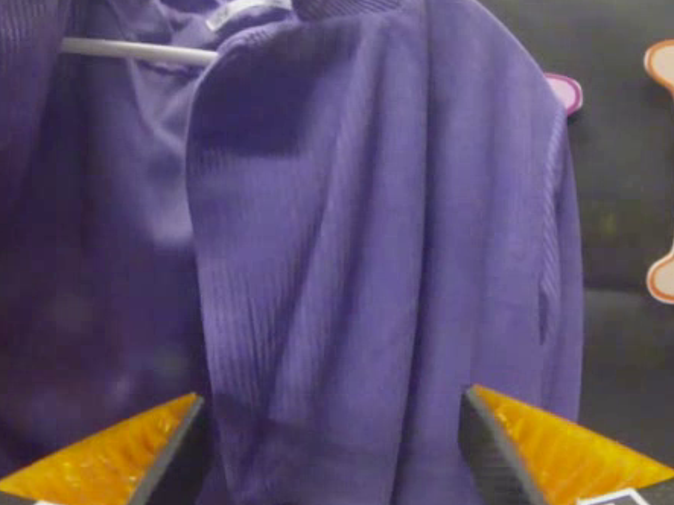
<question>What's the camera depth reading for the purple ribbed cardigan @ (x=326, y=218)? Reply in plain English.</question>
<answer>The purple ribbed cardigan @ (x=326, y=218) is at a depth of 17.7 cm.</answer>
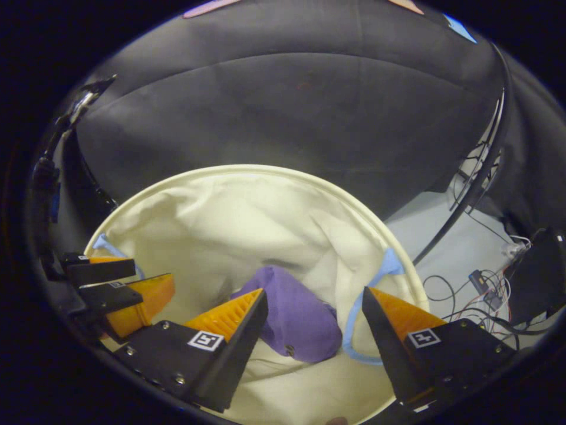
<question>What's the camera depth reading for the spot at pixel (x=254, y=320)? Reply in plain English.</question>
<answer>The spot at pixel (x=254, y=320) is at a depth of 10.9 cm.</answer>
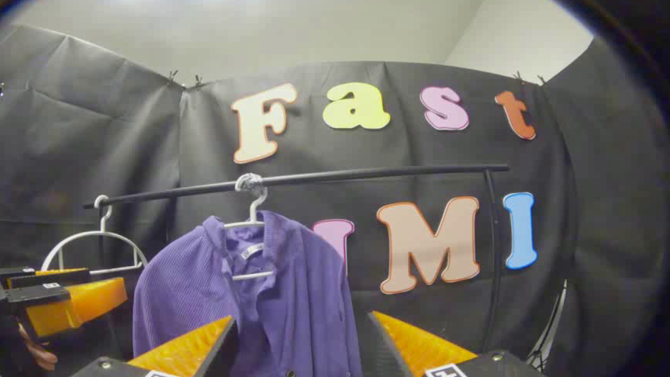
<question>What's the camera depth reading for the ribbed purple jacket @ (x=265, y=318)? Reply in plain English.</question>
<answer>The ribbed purple jacket @ (x=265, y=318) is at a depth of 33.0 cm.</answer>
